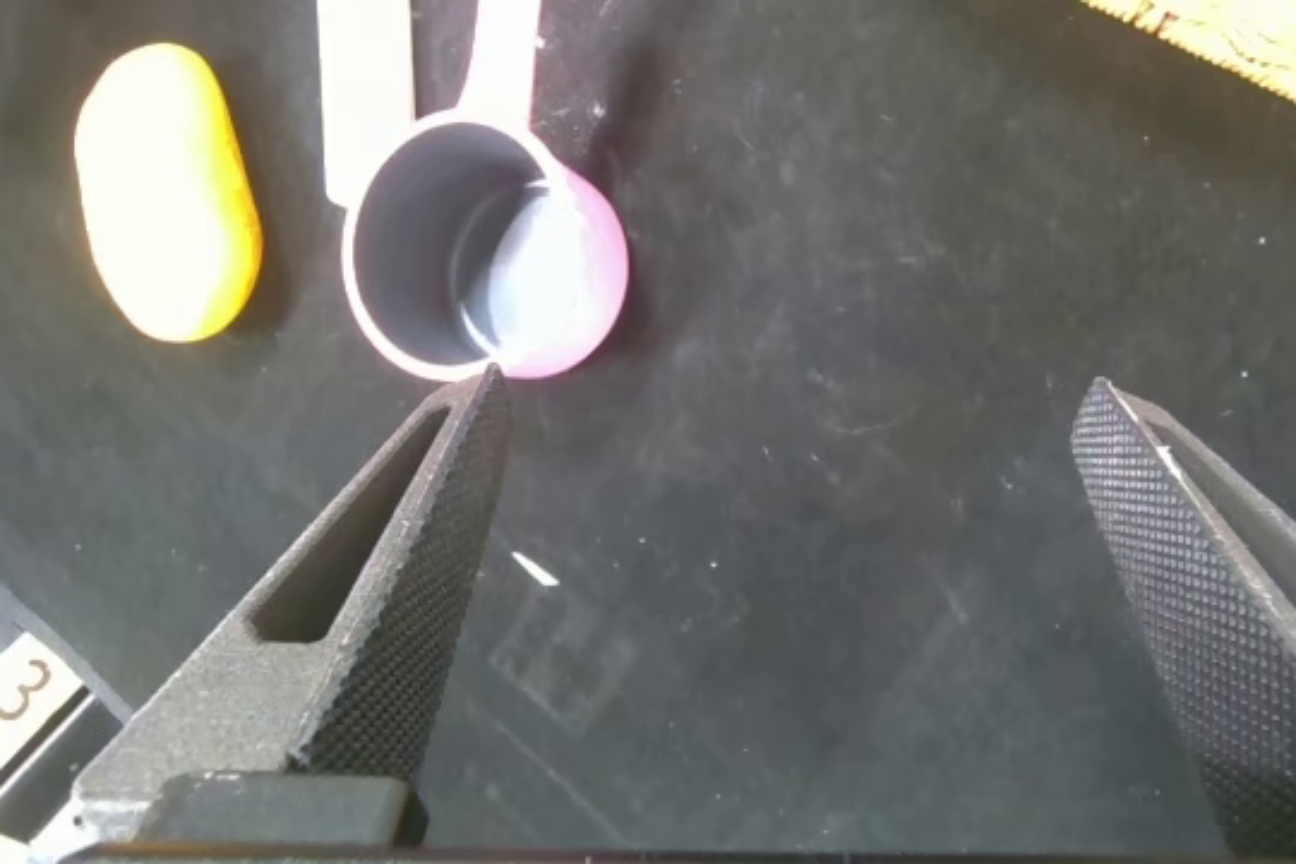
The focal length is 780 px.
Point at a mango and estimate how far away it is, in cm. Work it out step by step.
Pixel: (171, 217)
Opposite edges: (125, 57), (203, 337)
Apparent size = √((203 - 125)² + (337 - 57)²) = 291 px
True size ≈ 11.9 cm
Depth = focal length × true size / apparent size = 780 × 11.9 / 291 = 31.9 cm
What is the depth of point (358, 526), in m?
0.099
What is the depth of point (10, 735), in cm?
42.8
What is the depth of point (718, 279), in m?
0.284
